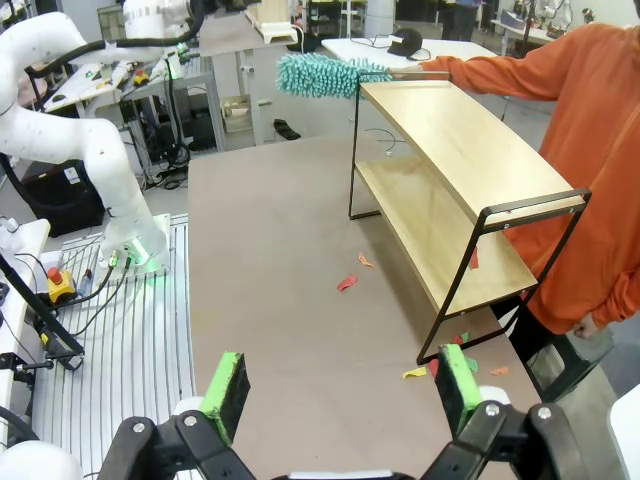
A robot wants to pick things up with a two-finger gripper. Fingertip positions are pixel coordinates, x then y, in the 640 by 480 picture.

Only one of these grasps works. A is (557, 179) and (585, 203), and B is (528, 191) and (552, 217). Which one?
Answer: B

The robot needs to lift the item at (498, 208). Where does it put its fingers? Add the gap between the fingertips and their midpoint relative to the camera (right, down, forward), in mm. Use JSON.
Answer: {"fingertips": [[516, 195], [542, 220]], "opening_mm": 48, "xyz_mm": [255, -50, 384]}

